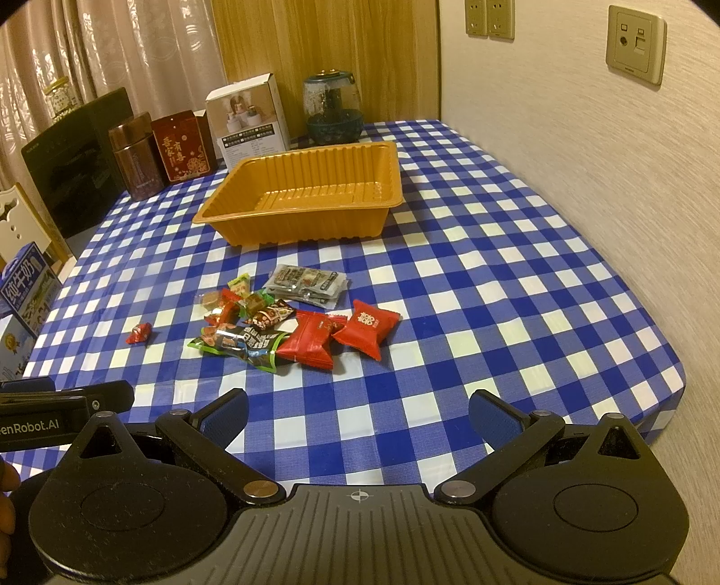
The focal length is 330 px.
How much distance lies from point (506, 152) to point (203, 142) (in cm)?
61.7

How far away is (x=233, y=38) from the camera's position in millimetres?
518

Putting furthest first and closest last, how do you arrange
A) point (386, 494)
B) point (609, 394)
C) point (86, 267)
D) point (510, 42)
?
point (86, 267)
point (510, 42)
point (609, 394)
point (386, 494)

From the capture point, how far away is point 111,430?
64 millimetres

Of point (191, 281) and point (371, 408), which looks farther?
point (191, 281)

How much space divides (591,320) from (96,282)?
0.71m

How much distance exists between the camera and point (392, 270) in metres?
0.38

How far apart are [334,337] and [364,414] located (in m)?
0.07

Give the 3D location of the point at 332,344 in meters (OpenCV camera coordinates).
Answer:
(-0.026, 0.032, 0.317)

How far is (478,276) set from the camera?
36.2 cm

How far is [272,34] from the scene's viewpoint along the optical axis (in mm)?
535

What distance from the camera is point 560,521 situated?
0.139 ft

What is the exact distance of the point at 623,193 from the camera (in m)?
0.30

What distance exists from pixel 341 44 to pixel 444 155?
36.1 cm

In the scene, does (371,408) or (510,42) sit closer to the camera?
(371,408)

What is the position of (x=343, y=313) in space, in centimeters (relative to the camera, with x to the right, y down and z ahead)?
(-1.7, 0.3, 34.5)

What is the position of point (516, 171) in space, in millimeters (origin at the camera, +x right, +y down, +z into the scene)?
(281, -252, 523)

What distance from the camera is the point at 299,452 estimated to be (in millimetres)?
248

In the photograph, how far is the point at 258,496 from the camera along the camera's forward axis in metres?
0.06

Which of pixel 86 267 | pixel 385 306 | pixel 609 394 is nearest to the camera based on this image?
pixel 609 394

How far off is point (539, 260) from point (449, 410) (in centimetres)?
23.4

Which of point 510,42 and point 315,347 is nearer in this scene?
point 315,347

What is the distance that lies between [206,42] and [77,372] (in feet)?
4.88
